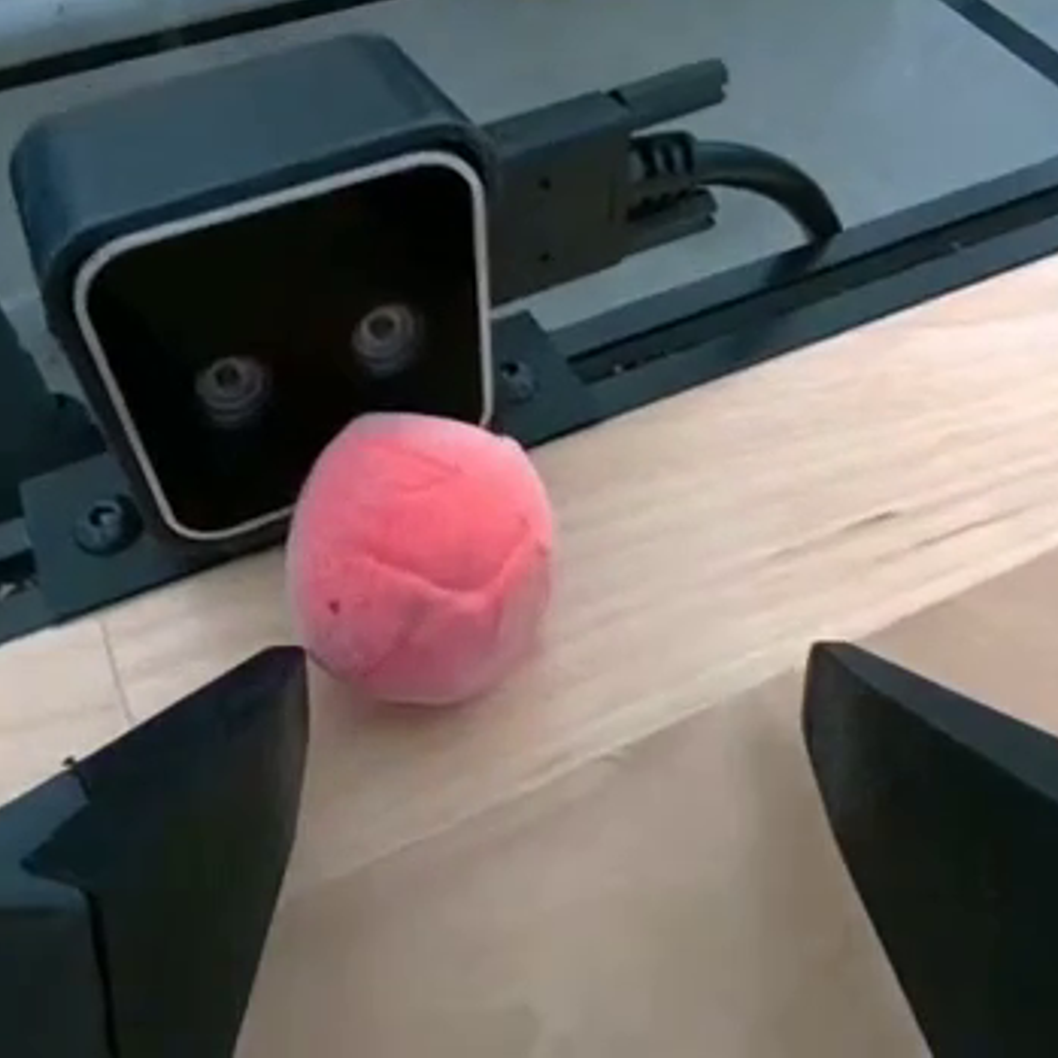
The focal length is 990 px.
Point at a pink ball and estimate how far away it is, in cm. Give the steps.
Pixel: (419, 556)
Opposite edges: (404, 705), (436, 415)
Apparent size = √((436 − 404)² + (705 − 415)²) = 292 px
Physical size ≈ 3.2 cm
Distance from the camera = focal length × physical size / apparent size = 990 × 3.2 / 292 = 10.8 cm
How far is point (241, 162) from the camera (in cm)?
9.3
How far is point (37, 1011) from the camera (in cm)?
5.3
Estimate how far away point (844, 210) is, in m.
1.428
